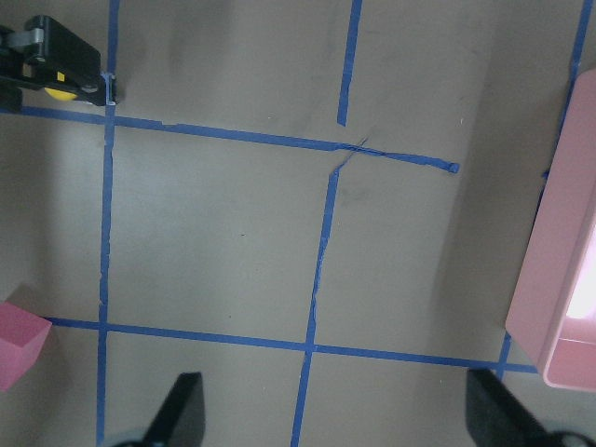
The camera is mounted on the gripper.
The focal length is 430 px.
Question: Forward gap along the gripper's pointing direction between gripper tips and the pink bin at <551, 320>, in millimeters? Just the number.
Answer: 252

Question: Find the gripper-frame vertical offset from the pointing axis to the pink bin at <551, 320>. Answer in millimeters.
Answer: down 61

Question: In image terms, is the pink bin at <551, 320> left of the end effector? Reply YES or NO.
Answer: NO.

